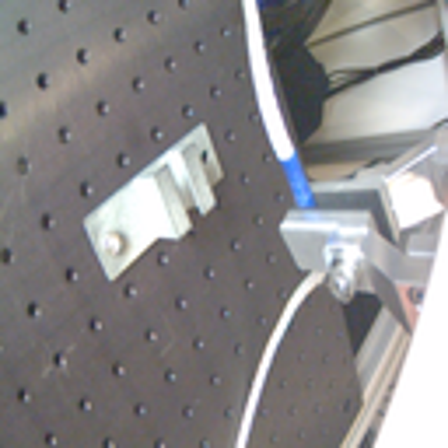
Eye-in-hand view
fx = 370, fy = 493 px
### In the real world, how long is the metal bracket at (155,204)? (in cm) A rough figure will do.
9 cm.

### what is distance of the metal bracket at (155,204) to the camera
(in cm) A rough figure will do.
20 cm.

